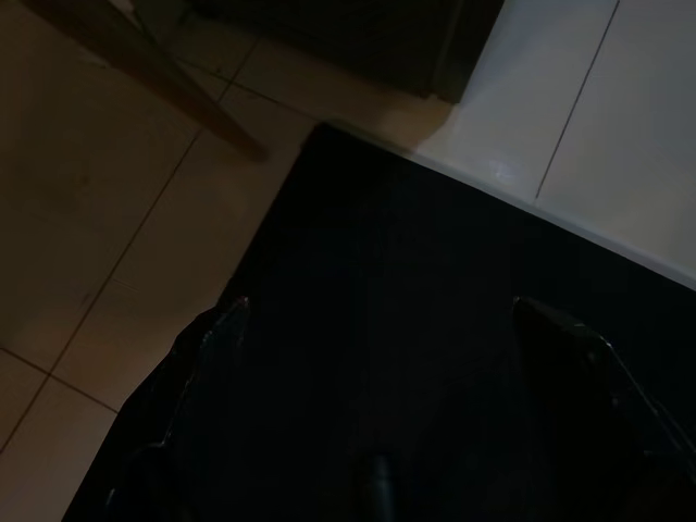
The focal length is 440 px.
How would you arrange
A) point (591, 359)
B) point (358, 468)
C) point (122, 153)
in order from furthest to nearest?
point (122, 153) → point (358, 468) → point (591, 359)

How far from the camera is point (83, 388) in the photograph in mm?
678

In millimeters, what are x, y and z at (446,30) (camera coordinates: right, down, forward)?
(125, -317, 611)

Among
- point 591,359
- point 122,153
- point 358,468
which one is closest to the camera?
point 591,359

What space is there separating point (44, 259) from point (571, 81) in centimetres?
100.3

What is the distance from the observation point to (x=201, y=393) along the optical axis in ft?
0.261

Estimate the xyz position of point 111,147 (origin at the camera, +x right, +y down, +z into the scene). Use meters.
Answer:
(-0.453, -0.209, 0.814)

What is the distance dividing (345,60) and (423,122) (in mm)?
181

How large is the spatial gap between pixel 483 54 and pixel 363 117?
0.259 meters

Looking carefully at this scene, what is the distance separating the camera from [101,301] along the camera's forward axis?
2.385 feet

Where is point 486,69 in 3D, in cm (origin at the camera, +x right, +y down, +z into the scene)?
(24.6, -36.0, 83.1)

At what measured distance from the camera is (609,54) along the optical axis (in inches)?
32.97

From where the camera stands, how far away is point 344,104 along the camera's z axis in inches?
32.72

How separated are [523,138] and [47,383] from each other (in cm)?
89.0

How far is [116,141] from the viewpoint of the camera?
2.674 feet

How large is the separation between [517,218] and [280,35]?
1.785 ft

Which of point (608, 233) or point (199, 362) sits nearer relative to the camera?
point (199, 362)

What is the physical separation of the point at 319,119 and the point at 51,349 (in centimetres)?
59.6

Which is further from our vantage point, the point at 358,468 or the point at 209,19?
the point at 209,19

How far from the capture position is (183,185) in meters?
0.783

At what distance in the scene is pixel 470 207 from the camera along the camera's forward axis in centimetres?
76.0

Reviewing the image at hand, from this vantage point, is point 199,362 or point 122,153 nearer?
point 199,362

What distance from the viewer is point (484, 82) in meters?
0.825
